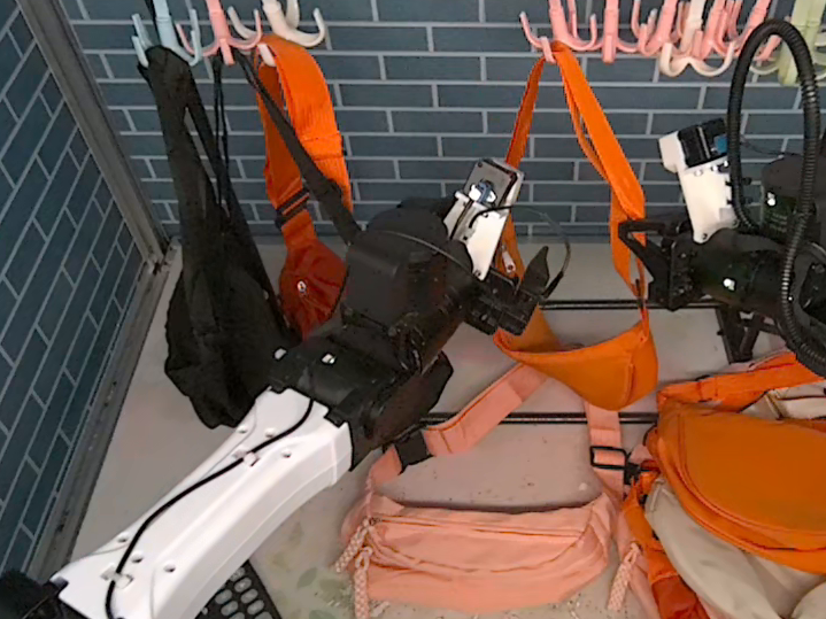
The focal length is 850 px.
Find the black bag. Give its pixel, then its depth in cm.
(226, 325), 83.4 cm
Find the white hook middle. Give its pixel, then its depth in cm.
(682, 66), 73.4 cm
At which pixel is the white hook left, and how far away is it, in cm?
(273, 20), 72.6 cm
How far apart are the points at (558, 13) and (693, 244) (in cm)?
22.5
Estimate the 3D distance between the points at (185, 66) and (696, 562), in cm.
62.3
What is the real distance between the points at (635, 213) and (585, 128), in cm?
8.7
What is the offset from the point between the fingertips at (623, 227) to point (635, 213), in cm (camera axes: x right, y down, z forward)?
0.9, -1.1, -2.1
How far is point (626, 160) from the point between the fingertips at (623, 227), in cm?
6.3
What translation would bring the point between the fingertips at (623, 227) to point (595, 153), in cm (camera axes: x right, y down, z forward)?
-2.8, -6.0, -4.0
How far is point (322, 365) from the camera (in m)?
0.574
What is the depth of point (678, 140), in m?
0.671
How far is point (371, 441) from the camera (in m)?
0.587
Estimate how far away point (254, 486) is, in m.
0.498
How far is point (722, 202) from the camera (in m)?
0.674
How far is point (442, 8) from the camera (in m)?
0.983
